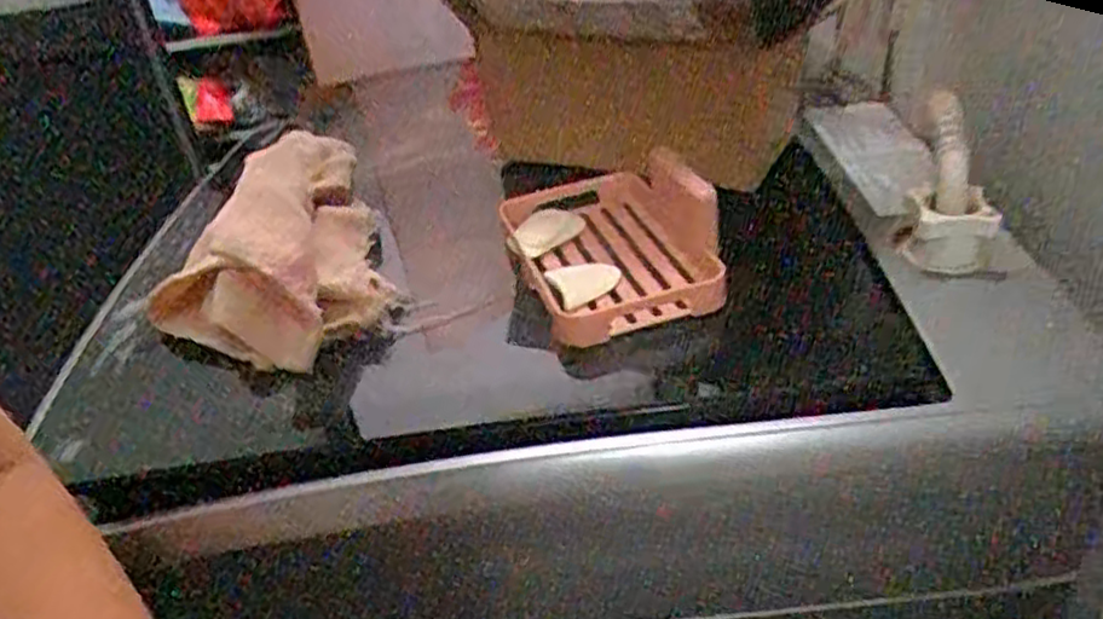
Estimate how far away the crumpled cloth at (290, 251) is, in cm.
44.7
